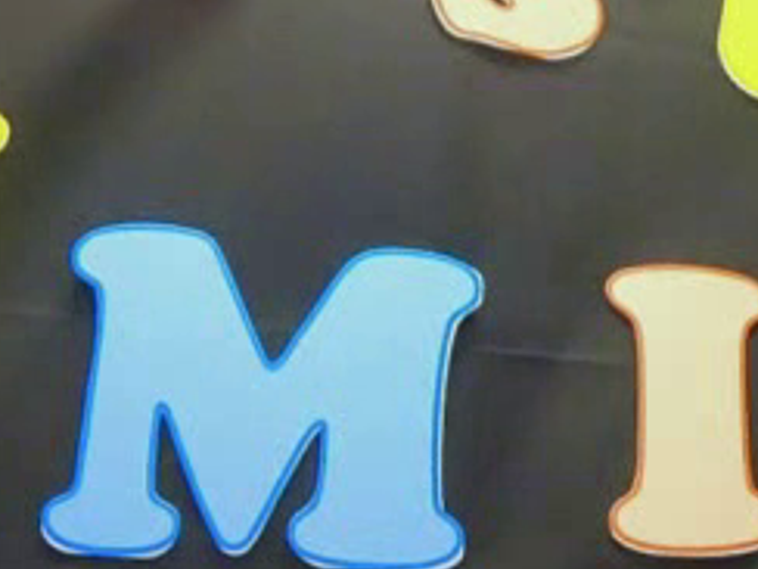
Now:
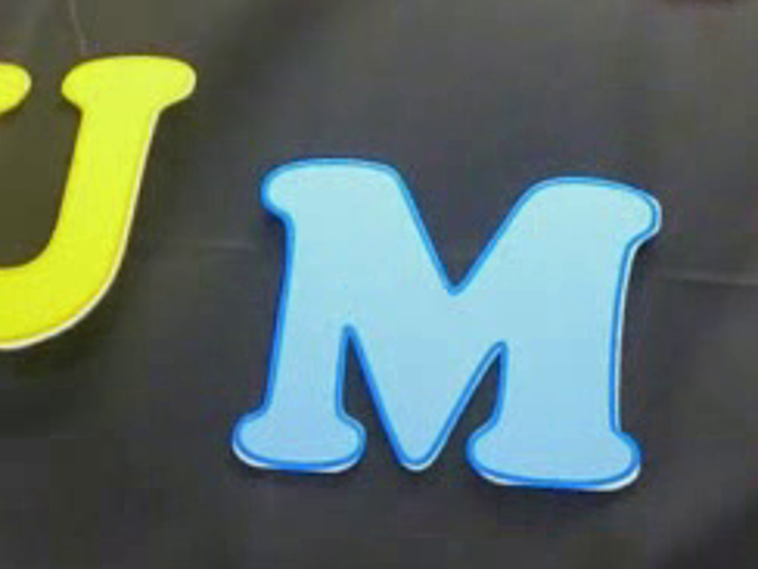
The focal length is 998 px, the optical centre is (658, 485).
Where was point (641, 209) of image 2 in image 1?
[463, 282]
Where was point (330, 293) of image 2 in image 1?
[143, 367]
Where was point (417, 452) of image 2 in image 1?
[235, 536]
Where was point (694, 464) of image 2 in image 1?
[519, 544]
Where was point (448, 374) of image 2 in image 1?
[267, 453]
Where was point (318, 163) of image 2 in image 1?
[132, 227]
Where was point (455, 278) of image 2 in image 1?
[272, 352]
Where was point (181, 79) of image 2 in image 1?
out of view
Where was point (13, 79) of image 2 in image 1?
out of view
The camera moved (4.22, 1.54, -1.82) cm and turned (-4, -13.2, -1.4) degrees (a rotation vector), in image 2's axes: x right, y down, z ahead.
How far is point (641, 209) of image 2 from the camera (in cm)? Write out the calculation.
Same point in image 1: (463, 282)
Lens distortion: too large to triangulate
Depth ≈ 82.3 cm
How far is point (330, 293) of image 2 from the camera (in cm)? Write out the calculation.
Same point in image 1: (143, 367)
Lens distortion: too large to triangulate
Depth ≈ 78.2 cm
